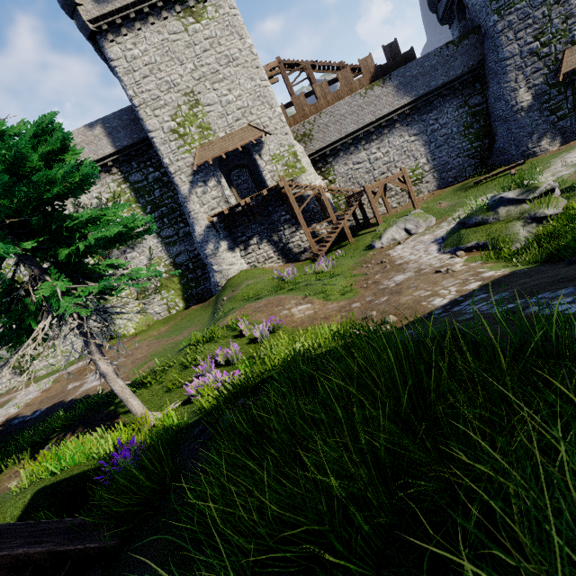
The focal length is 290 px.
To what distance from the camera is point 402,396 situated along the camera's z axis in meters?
1.90

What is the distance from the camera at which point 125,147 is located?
2298cm

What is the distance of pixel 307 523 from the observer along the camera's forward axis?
1606 millimetres

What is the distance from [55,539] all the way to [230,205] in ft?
69.8

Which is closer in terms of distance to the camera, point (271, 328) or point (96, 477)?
point (96, 477)

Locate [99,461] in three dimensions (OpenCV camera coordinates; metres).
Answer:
(-3.10, 2.85, 4.74)

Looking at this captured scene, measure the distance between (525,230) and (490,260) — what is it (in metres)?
1.80

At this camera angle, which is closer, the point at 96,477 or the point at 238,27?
the point at 96,477

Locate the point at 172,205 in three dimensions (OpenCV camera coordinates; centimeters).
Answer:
(-991, -706, 2469)

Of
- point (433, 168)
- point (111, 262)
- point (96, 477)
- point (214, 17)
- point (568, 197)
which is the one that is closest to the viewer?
point (96, 477)

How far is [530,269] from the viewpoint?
6645 millimetres

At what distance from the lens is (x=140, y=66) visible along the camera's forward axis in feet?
66.2

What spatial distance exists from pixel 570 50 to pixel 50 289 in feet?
103

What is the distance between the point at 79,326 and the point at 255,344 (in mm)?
4884

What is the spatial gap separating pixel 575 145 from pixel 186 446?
27753mm

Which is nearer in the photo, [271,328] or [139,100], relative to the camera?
[271,328]

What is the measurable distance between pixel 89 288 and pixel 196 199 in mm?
17732

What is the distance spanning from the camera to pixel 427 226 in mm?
16328

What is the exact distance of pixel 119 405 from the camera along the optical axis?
952cm

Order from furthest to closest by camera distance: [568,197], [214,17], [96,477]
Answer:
1. [214,17]
2. [568,197]
3. [96,477]

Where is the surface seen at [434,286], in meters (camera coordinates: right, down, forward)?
(4.13, -0.04, 8.14)

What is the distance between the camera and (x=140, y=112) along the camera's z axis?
813 inches

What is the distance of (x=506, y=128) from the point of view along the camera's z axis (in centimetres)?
2184
